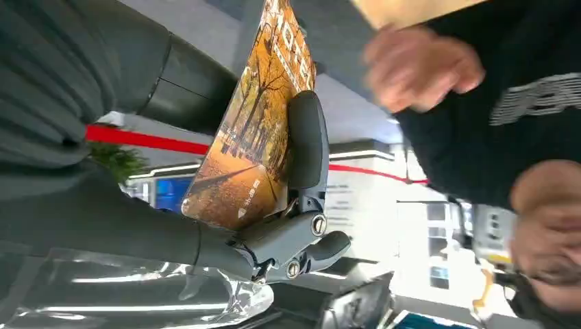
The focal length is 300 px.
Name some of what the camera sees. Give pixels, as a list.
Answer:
- card (250, 144)

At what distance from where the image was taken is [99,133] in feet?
3.40

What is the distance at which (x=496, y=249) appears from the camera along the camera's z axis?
59.61 inches
